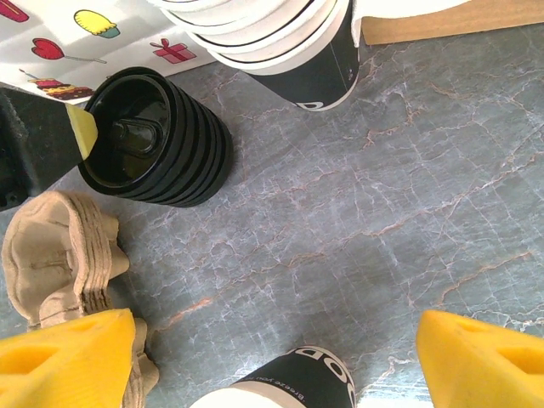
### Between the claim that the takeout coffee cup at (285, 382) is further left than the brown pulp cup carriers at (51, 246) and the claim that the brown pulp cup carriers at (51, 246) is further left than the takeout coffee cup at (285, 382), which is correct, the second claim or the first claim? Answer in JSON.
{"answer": "the second claim"}

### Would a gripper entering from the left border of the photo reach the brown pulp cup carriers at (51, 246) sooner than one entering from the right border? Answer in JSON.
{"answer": "yes"}

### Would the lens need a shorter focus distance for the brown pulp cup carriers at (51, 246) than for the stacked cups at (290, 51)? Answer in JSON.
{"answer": "no"}

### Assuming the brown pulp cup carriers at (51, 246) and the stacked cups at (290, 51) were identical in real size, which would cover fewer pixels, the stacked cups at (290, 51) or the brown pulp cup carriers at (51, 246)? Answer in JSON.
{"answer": "the brown pulp cup carriers"}

